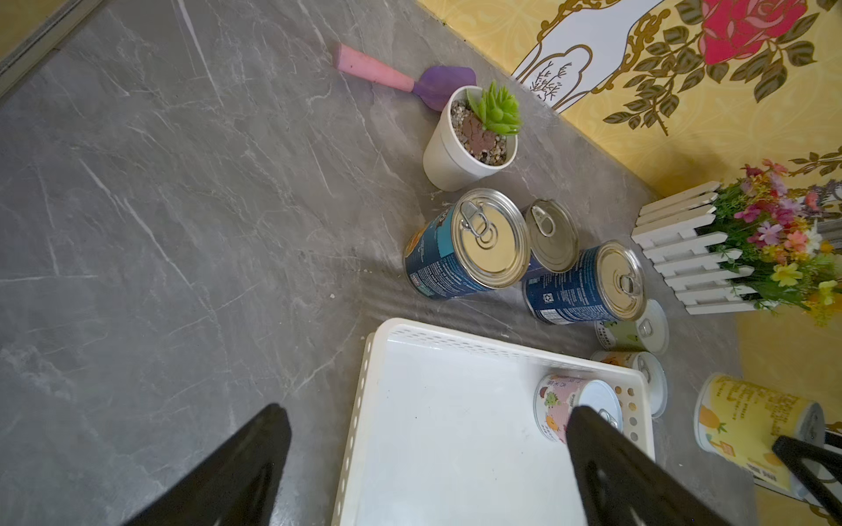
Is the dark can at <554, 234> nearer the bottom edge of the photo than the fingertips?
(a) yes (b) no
(b)
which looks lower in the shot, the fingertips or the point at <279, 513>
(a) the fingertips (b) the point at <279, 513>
(b)
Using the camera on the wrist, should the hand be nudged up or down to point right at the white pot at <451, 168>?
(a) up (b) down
(a)
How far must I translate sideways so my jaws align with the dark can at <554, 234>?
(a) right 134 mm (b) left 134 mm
(a)
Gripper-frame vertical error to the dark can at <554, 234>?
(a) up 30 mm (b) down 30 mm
(b)
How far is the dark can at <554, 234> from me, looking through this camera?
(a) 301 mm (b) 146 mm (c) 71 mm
(a)
